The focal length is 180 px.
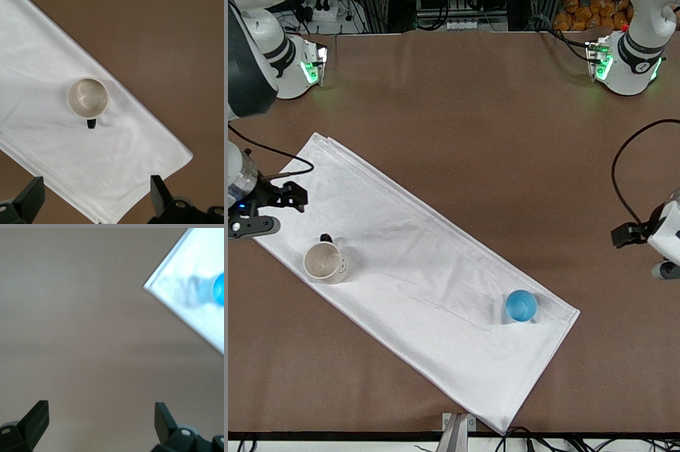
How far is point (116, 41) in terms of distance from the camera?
1.433 ft

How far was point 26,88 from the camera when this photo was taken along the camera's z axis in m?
0.468

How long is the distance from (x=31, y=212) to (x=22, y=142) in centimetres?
41.2

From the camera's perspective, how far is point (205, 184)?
49.9 cm

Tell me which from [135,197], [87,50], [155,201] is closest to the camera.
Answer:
[155,201]

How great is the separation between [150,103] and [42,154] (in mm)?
328

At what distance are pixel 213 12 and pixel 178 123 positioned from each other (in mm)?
274

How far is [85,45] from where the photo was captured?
0.440m

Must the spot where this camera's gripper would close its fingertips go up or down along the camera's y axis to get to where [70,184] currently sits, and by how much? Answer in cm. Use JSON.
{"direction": "down", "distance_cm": 14.7}

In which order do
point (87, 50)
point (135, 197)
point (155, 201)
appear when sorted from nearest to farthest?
1. point (155, 201)
2. point (87, 50)
3. point (135, 197)

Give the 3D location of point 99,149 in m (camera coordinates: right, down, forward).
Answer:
(-0.034, 0.103, 0.495)

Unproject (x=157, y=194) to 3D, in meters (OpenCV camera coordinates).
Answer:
(0.032, 0.058, 0.126)

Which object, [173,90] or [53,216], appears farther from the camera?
[53,216]

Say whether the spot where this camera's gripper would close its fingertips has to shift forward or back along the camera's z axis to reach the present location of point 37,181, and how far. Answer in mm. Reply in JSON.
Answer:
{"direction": "back", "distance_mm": 28}

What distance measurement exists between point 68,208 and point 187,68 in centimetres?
51.5

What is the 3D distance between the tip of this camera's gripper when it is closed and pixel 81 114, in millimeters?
311

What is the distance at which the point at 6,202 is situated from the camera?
0.107 m

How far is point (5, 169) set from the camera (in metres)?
0.507

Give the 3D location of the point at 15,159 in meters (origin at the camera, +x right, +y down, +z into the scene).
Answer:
(-0.264, 0.128, 0.485)

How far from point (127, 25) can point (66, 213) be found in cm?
55.3

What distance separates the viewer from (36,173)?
19.50 inches

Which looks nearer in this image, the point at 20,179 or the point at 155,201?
the point at 155,201

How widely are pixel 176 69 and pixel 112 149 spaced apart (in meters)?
0.262

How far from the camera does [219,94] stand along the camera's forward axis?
45.4 cm

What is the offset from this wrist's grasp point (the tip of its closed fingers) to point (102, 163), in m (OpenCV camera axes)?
(-0.015, 0.085, 0.342)

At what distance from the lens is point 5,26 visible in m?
0.433

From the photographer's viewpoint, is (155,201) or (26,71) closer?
(155,201)
